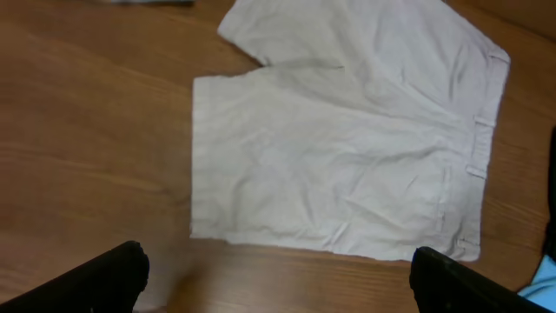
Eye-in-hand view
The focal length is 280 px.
The cloth @ (342, 136) lies ahead of the gripper tips, along the gripper axis, by 396 millimetres.
Compared with the jaws, the cloth @ (342, 136) is off to the right.
